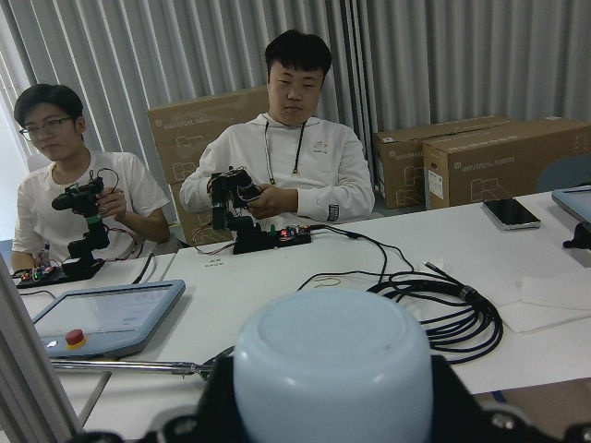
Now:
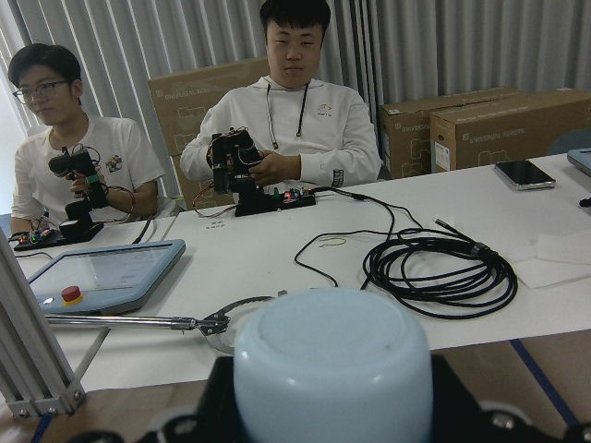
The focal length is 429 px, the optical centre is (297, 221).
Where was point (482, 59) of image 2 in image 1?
[473, 88]
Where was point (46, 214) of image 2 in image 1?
[47, 247]
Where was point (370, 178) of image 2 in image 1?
[365, 214]
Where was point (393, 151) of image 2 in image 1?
[388, 178]
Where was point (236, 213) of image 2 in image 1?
[235, 251]
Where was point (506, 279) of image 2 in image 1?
[492, 323]
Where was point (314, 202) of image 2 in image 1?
[310, 240]
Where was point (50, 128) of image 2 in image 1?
[53, 164]
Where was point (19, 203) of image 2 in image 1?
[21, 237]
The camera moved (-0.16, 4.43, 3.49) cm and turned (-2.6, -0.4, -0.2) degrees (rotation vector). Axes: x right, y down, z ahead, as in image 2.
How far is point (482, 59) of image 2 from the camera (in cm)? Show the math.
Match in image 1: (473, 88)
Lens distortion: small
Corrected for the turn = (473, 88) rotated by (2.6, 0.4, 0.2) degrees = (480, 67)
Disparity in y = 67 - 59 = 8 px, too small to triangulate
Estimated depth ~ 305.0 cm
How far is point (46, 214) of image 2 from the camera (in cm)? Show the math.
Match in image 1: (47, 247)
Lens distortion: small
Corrected for the turn = (47, 247) rotated by (2.6, 0.4, 0.2) degrees = (51, 227)
Disparity in y = 227 - 214 = 13 px
Pixels from centre = 227 - 221 = 6 px
Depth = (focal length * move down - pixels from centre * move ahead) / disparity = (429 * 4.43 - 6 * 3.49) / 13 = (1900.47 - 20.94) / 13 = 1879.53 / 13 = 144.6 cm
